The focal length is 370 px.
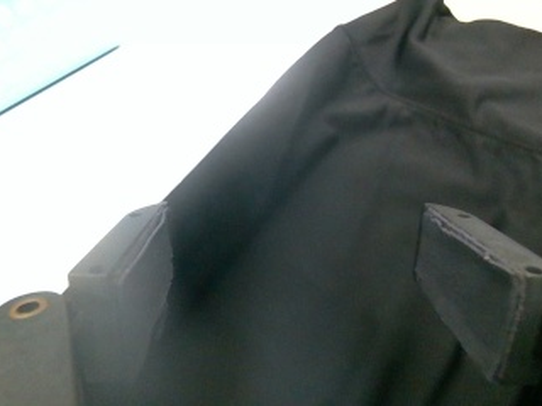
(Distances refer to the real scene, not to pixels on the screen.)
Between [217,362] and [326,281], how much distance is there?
57mm

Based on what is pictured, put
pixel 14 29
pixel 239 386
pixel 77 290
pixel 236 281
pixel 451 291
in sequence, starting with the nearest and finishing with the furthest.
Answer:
pixel 77 290, pixel 451 291, pixel 239 386, pixel 236 281, pixel 14 29

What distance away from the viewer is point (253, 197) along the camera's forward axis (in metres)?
0.191

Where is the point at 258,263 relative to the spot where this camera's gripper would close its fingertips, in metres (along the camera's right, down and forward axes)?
(-0.012, 0.022, 0.062)

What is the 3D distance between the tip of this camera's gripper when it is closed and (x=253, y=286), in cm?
6.4

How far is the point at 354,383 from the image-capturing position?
0.128 meters

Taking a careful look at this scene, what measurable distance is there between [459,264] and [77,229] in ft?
0.569

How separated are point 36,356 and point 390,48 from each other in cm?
26.3

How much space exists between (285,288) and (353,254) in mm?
35

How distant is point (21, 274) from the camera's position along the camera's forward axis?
6.70 inches

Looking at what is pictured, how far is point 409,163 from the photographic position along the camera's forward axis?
19.8cm

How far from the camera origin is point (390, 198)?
0.612 feet

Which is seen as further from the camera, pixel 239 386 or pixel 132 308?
pixel 239 386

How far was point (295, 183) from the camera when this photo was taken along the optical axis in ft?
0.654

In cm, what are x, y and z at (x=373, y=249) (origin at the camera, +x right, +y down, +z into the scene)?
(4.7, 2.1, 17.1)

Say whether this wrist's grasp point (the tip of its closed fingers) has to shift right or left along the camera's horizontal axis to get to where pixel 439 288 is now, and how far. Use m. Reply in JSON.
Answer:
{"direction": "right", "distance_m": 0.035}

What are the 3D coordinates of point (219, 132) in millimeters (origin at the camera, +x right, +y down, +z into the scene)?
(-31, -42, 220)

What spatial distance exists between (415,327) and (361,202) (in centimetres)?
6.8

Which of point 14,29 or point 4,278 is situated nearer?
point 4,278

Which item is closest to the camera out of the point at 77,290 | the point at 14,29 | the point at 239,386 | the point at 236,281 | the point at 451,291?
the point at 77,290

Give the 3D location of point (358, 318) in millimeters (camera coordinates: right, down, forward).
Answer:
(35, 47, 149)

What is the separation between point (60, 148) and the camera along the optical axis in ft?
0.730

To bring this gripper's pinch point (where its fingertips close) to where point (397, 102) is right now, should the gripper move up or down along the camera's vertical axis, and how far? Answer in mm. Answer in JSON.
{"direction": "up", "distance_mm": 67}

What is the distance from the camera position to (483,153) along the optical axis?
19.6 centimetres

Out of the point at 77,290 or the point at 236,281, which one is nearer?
the point at 77,290

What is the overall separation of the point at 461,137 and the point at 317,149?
78 mm

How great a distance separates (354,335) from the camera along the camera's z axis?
0.143 m
